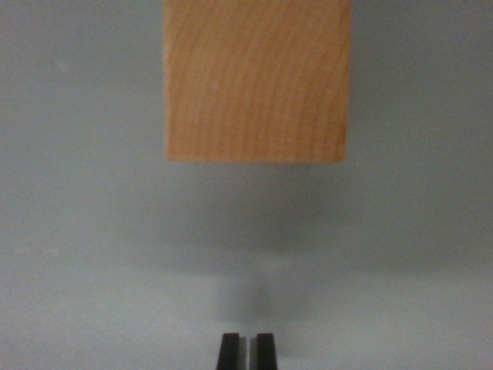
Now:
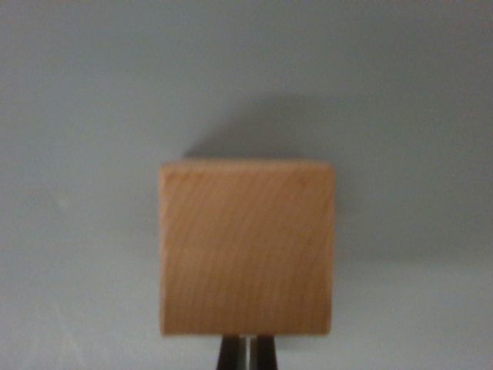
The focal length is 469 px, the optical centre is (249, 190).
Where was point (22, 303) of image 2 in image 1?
[20, 171]
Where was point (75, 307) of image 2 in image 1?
[75, 178]
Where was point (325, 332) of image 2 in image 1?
[338, 159]
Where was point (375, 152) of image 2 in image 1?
[389, 15]
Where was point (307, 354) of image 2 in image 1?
[316, 233]
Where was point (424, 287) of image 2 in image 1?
[438, 162]
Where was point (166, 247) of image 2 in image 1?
[170, 59]
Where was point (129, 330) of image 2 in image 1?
[131, 203]
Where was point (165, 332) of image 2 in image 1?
[170, 154]
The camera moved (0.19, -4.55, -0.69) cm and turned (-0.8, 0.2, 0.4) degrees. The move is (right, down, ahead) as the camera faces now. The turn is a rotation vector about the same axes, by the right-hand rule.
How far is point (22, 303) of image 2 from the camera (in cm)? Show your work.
Same point in image 1: (20, 171)
Lens distortion: small
With the camera's turn undone = (20, 171) rotated by (0.8, -0.2, -0.4) degrees = (18, 166)
Parallax in y = 166 − 303 = -137 px
Pixels from centre = 166 − 190 = -24 px
Depth = (focal length × move down − pixels from centre × move ahead) ÷ parallax = (469 × (-4.55) − (-24) × (-0.69)) ÷ (-137) = (-2133.95 − 16.56) ÷ (-137) = -2150.51 ÷ (-137) = 15.7 cm
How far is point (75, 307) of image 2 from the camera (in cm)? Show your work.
Same point in image 1: (75, 178)
Lens distortion: small
With the camera's turn undone = (75, 178) rotated by (0.8, -0.2, -0.4) degrees = (73, 173)
Parallax in y = 173 − 307 = -134 px
Pixels from centre = 173 − 190 = -17 px
Depth = (focal length × move down − pixels from centre × move ahead) ÷ parallax = (469 × (-4.55) − (-17) × (-0.69)) ÷ (-134) = (-2133.95 − 11.73) ÷ (-134) = -2145.68 ÷ (-134) = 16.0 cm
